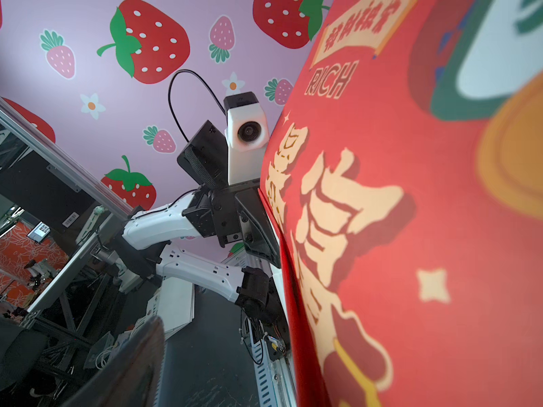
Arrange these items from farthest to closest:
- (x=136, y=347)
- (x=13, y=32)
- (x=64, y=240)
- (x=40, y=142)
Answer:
(x=64, y=240) > (x=40, y=142) > (x=13, y=32) > (x=136, y=347)

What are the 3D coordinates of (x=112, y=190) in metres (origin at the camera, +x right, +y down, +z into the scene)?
(-0.508, -0.039, 0.672)

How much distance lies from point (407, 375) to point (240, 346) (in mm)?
631

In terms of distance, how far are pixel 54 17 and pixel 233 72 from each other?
0.43 m

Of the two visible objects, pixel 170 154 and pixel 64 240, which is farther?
pixel 64 240

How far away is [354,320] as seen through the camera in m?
0.08

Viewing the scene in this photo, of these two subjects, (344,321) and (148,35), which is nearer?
(344,321)

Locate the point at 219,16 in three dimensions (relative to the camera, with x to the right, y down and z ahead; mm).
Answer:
(-134, -440, 556)

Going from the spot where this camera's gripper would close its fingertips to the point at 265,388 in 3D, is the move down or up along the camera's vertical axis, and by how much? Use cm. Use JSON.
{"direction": "down", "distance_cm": 32.4}

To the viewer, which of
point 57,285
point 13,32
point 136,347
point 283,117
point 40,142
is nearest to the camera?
point 136,347

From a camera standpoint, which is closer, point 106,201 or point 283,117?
point 283,117

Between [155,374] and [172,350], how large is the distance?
81.1 cm

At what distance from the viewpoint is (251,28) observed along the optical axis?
23.03 inches

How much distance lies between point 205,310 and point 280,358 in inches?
13.48

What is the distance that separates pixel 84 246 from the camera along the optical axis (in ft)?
2.31

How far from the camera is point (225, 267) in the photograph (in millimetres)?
531

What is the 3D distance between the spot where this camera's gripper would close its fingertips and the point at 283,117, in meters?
0.14

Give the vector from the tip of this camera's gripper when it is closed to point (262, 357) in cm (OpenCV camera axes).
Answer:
(-1.3, 29.0, 44.9)

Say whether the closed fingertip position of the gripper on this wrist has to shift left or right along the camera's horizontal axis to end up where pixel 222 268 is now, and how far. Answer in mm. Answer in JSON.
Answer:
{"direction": "left", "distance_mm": 107}

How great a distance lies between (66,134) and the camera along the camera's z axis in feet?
1.89

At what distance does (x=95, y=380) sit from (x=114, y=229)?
889mm

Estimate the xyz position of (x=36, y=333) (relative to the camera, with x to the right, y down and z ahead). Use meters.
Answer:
(-1.979, 1.027, 1.718)

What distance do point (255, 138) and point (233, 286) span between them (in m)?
0.38

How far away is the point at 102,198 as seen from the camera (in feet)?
2.15

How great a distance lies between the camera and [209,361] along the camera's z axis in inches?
24.58

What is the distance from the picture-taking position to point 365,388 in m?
0.07

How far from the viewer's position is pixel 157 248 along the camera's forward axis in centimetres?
46.7
